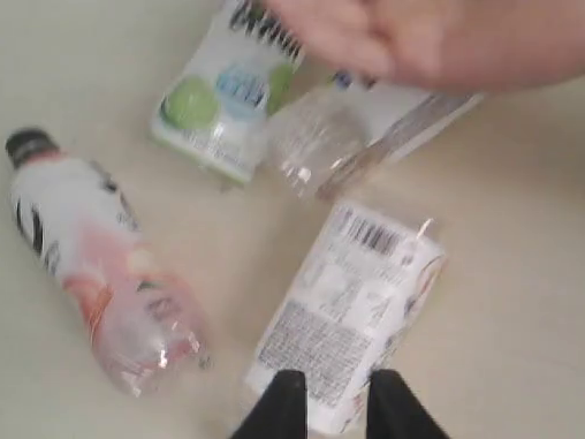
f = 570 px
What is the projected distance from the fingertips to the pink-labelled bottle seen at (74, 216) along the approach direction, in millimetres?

235 mm along the approach axis.

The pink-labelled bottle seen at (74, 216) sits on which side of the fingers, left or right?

Left!

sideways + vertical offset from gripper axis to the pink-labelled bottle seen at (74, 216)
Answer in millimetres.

You'd move 157 mm to the left and 26 mm down.

